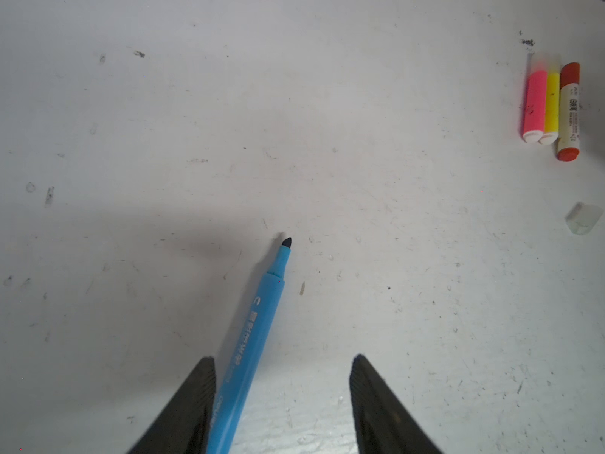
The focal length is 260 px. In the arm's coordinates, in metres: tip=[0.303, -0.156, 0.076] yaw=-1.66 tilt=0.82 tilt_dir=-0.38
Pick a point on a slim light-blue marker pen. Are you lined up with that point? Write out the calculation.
Slim light-blue marker pen: pixel (255, 333)
Going straight down, the gripper lands at: (255, 347)
Gap right in the image ≈ -0.001 m
Gap up in the image ≈ 0.007 m
Image right, in the arm's axes = (cos(yaw), sin(yaw)) = (cos(-1.66), sin(-1.66)) = (-0.089, -0.996)
Image up, in the arm's axes = (-sin(yaw), cos(yaw)) = (0.996, -0.089)
Move = gap right * image right + gap up * image up = -0.001 * (-0.089, -0.996) + 0.007 * (0.996, -0.089) = (0.007, 0.000) m
Target = tip + move = (0.303, -0.156) + (0.007, 0.000) = (0.310, -0.156) m
Length of the move = sqrt(0.007^2 + 0.000^2) = 0.007 m
Lined up (within 0.02 m)? 0.007 < 0.02, so yes
